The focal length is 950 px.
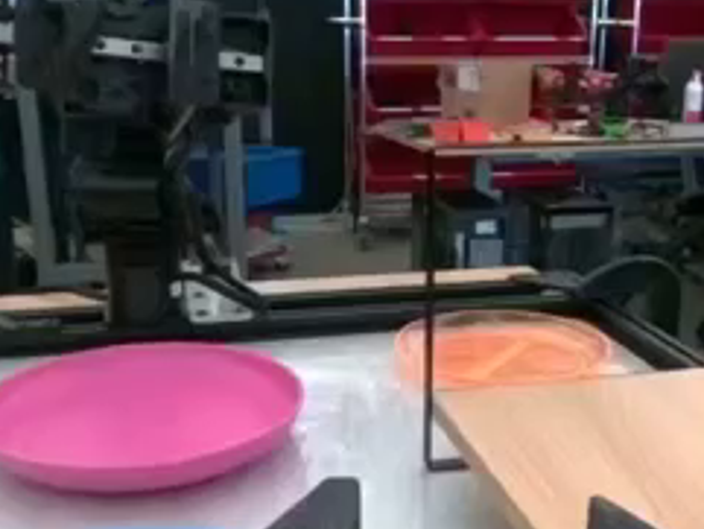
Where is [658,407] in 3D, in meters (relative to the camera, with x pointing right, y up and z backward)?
(0.161, -0.075, -0.486)

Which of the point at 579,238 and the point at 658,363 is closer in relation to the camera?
the point at 658,363

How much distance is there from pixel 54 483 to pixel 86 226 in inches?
10.37

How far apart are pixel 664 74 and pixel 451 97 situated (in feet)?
2.615

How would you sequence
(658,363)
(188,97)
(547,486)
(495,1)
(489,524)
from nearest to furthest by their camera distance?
(547,486) → (489,524) → (188,97) → (658,363) → (495,1)

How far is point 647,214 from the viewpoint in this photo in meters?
3.444

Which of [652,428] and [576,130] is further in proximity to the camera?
[576,130]

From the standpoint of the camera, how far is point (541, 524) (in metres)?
0.369

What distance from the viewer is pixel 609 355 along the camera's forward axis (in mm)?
666

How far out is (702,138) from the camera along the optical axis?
2.960 meters

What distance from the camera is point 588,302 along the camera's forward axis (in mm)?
767

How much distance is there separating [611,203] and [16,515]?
2.779 metres

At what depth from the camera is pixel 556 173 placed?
3.283m

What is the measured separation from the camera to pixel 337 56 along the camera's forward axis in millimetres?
3851

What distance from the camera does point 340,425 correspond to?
56.7 centimetres

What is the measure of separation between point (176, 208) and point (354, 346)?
0.166 m

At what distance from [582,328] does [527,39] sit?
3157 millimetres

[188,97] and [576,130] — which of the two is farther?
[576,130]

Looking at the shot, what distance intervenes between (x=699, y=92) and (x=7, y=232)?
2.354 metres

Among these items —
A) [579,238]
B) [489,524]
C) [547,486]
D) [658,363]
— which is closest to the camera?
[547,486]

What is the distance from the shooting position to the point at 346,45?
3.853 metres

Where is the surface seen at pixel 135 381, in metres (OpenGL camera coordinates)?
(-0.141, -0.077, -0.616)

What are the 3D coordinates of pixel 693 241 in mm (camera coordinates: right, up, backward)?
(1176, 76, -3240)
